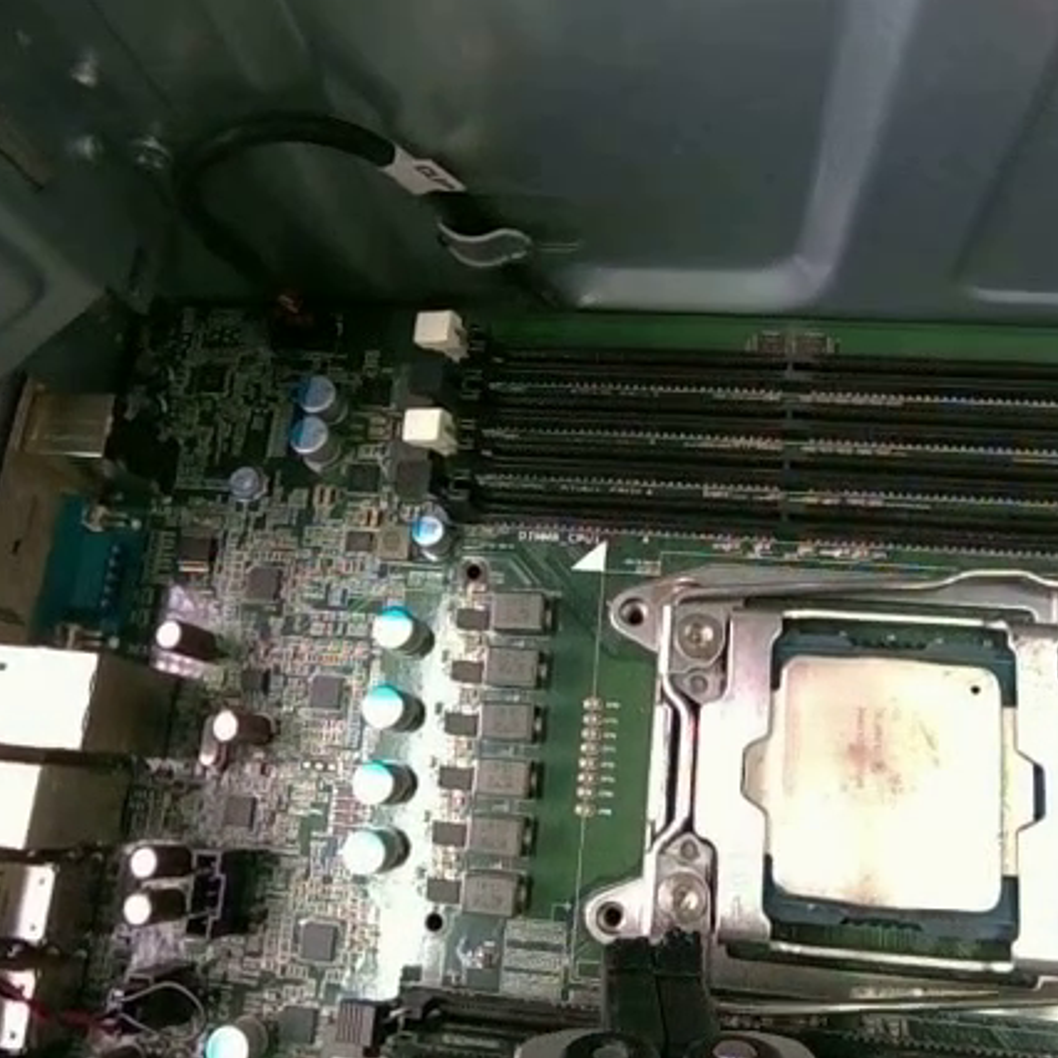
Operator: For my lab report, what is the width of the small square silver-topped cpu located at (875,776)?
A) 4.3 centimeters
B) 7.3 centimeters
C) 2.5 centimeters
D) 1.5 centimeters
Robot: A) 4.3 centimeters
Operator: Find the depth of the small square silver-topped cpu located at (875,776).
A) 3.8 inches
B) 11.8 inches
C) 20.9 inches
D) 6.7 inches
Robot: D) 6.7 inches
